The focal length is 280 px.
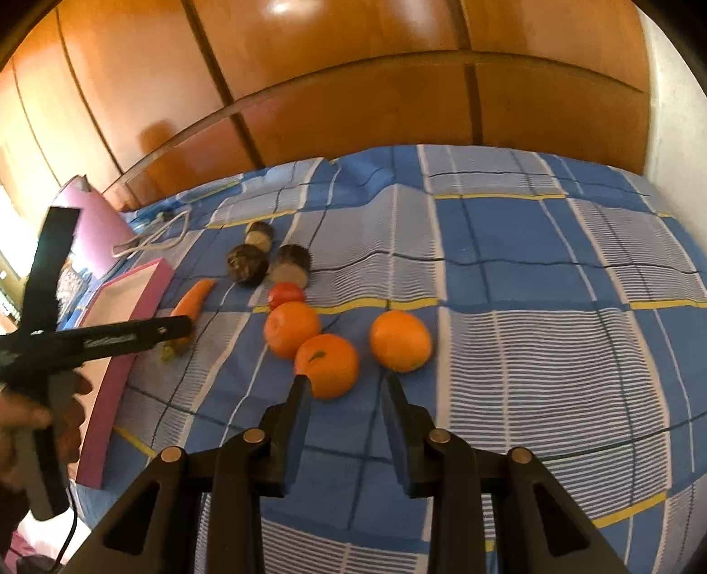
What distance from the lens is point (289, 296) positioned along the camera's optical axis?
0.706 ft

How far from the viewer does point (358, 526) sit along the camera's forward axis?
10.4cm

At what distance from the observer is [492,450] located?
0.12 m

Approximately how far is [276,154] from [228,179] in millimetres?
116

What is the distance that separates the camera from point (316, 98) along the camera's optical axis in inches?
14.49

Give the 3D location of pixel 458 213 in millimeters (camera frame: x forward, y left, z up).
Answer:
(268, -109, 78)

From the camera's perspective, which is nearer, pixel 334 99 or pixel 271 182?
pixel 334 99

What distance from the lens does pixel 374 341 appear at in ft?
0.55

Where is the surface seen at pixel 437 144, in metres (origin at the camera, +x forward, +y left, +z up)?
(0.397, -0.136, 0.234)

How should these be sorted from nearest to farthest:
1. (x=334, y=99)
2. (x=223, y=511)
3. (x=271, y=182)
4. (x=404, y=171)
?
(x=223, y=511), (x=404, y=171), (x=334, y=99), (x=271, y=182)

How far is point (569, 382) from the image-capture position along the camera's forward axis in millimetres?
128

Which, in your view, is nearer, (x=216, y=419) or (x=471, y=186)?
(x=216, y=419)

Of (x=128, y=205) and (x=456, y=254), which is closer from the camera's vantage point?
(x=456, y=254)

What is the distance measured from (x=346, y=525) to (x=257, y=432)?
0.09m

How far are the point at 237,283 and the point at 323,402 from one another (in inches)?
6.84

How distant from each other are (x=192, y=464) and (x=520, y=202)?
0.34m

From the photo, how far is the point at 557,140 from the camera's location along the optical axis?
325 mm

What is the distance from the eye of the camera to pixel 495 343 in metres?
0.16

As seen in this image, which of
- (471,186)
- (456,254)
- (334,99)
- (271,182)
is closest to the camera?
(456,254)

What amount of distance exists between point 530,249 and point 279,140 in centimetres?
42.3

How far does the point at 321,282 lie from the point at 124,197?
702 millimetres

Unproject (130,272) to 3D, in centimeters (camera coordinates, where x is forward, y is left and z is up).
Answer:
(32.4, 33.6, 2.9)

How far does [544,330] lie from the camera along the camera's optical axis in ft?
0.52
